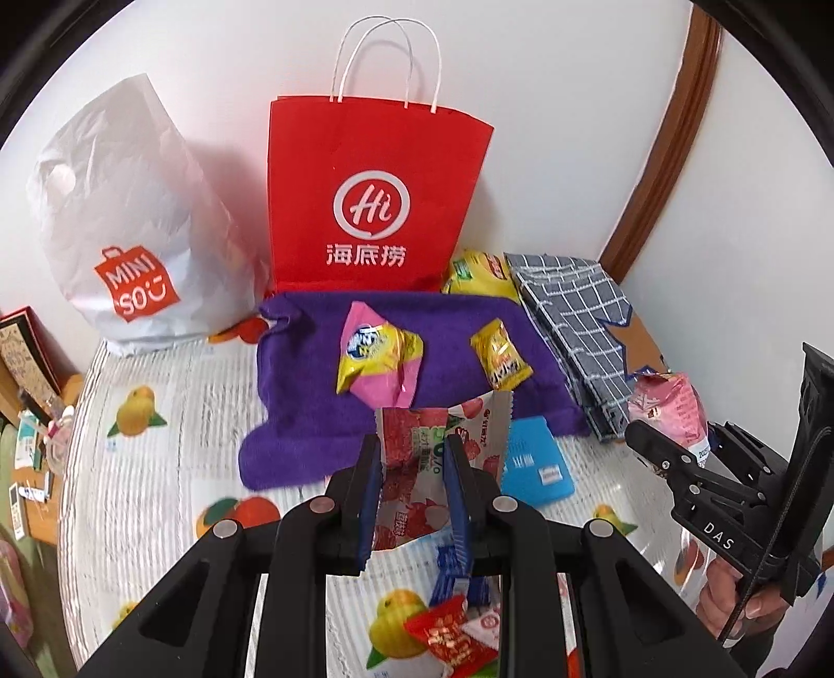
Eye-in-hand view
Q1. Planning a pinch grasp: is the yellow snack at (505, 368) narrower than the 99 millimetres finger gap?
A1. yes

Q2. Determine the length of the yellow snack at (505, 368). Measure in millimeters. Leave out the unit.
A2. 83

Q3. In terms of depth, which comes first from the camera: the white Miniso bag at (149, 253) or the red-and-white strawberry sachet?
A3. red-and-white strawberry sachet

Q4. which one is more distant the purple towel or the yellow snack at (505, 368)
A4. yellow snack

